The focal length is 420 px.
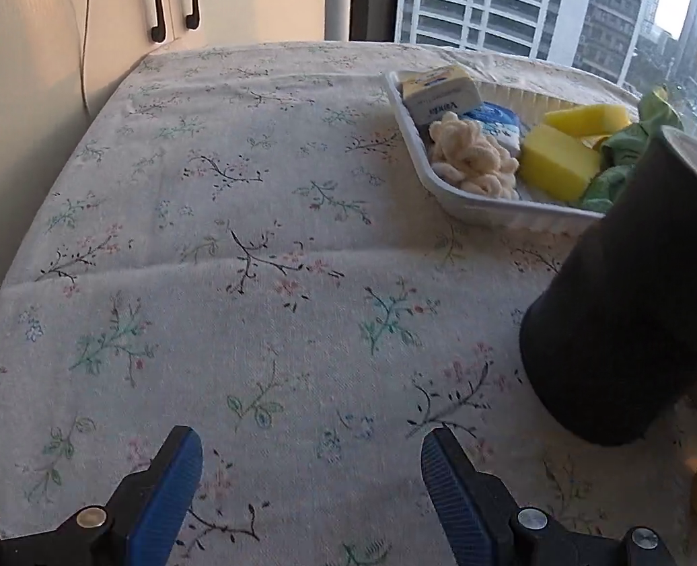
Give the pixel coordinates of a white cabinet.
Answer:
[44, 1]

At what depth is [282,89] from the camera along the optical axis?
35.2cm

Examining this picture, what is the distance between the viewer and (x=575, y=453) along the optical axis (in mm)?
147

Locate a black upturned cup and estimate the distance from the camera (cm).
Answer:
[643, 303], 11.6 cm

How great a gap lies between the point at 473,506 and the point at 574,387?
96 mm

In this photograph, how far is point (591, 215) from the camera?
20.7 centimetres

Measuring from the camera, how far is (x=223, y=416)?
14.8cm

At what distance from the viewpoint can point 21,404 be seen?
0.448 ft

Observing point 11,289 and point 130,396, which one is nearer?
point 130,396

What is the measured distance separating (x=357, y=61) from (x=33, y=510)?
1.564ft

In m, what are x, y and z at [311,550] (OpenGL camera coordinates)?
(-0.011, -0.089, -0.118)

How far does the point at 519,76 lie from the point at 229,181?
421mm

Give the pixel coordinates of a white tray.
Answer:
(448, 206)

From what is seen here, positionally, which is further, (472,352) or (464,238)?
(464,238)

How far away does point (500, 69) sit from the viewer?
18.41 inches

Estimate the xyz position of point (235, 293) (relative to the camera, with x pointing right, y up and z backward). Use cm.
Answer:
(-5.2, -0.4, -18.8)

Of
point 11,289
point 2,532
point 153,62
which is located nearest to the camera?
point 2,532

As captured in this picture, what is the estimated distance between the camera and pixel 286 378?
0.530ft

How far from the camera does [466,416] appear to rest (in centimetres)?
15.7

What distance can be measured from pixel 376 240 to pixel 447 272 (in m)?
0.041
